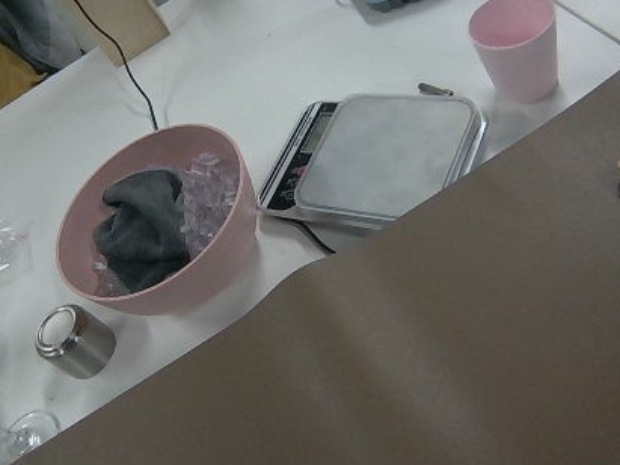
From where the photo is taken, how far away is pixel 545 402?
0.392 m

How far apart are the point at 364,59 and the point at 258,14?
0.215 meters

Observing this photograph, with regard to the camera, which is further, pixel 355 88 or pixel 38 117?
pixel 38 117

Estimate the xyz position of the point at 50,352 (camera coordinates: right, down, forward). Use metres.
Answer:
(-0.234, 0.108, 0.639)

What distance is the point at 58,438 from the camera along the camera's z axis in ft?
1.678

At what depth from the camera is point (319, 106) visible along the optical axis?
730mm

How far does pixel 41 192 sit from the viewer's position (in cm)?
87.7

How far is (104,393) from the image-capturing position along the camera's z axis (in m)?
0.649

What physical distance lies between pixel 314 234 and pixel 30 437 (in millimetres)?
314

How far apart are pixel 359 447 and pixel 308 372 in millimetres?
62

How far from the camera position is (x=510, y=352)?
41.5 cm

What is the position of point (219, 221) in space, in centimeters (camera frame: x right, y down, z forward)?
(-8.0, -1.0, 62.4)

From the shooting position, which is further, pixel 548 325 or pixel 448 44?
pixel 448 44

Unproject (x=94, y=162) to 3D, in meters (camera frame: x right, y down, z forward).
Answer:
(-0.271, -0.088, 0.873)

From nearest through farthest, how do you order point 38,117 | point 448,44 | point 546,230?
point 546,230
point 448,44
point 38,117

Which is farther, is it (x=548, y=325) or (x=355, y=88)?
(x=355, y=88)

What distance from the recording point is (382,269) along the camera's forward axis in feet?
1.581

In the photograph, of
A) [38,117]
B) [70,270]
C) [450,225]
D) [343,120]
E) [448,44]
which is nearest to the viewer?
[450,225]

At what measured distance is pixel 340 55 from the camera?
80.2 centimetres

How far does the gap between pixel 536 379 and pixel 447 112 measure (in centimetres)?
29.9

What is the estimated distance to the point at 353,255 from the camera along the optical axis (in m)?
0.496

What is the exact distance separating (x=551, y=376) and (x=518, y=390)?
2.0 centimetres

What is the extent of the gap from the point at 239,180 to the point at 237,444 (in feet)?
0.846
